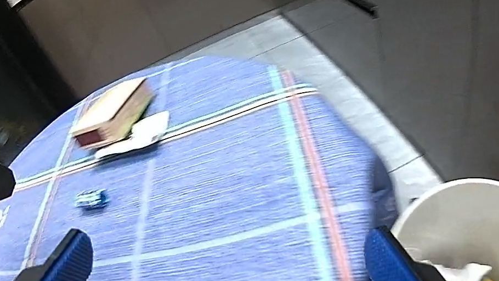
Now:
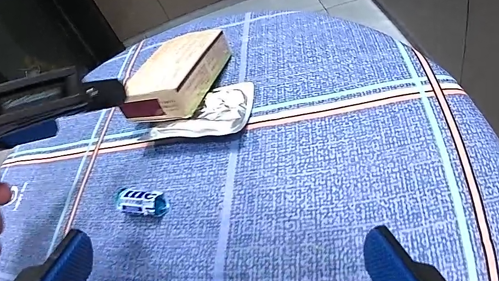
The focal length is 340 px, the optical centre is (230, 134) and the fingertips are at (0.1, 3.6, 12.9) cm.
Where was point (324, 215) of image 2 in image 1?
[208, 187]
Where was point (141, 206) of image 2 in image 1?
[90, 200]
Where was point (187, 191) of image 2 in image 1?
[121, 188]
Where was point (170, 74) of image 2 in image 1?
[106, 111]
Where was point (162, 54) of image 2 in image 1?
[103, 99]
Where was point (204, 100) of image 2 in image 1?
[133, 127]
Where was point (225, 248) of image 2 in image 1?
[146, 217]
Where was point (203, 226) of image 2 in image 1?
[132, 207]
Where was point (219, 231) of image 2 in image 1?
[142, 208]
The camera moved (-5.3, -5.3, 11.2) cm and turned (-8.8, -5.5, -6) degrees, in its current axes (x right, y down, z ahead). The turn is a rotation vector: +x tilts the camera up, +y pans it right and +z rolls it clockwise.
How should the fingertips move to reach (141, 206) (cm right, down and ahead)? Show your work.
In image 1: (90, 200)
Lens distortion: significant, but it mostly cancels in the depth
Without the rotation = (90, 200) rotated by (8.8, 5.5, 6) degrees = (125, 133)
Disparity in y = 133 − 206 = -73 px
Pixels from centre = 133 − 134 = -1 px
Depth = (focal length × move down − pixels from centre × move ahead) / disparity = (340 × (-5.3) − (-1) × 11.2) / (-73) = (-1802 − (-11.2)) / (-73) = -1790.8 / (-73) = 24.5 cm
Right of the camera ≈ -6.6 cm
Down from the camera ≈ 5.4 cm
From the fingertips = (right, down, depth) − fingertips = (-6.6, 5.4, 24.5) − (0.1, 3.6, 12.9) = (-6.7, 1.8, 11.6) cm
Between the fingers? no
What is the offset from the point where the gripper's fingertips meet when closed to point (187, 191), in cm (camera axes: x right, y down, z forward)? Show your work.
In image 1: (121, 188)
Lens distortion: small
Without the rotation = (121, 188) rotated by (8.8, 5.5, 6) degrees = (155, 125)
Disparity in y = 125 − 191 = -66 px
Pixels from centre = 125 − 134 = -9 px
Depth = (focal length × move down − pixels from centre × move ahead) / disparity = (340 × (-5.3) − (-9) × 11.2) / (-66) = (-1802 − (-100.8)) / (-66) = -1701.2 / (-66) = 25.8 cm
Right of the camera = (x − centre x) × depth / focal length = (187 − 230) × 25.8 / 340 = -3.3 cm
Down from the camera = (y − centre y) × depth / focal length = (191 − 134) × 25.8 / 340 = 4.3 cm
From the fingertips = (right, down, depth) − fingertips = (-3.3, 4.3, 25.8) − (0.1, 3.6, 12.9) = (-3.4, 0.7, 12.9) cm
Between the fingers? no
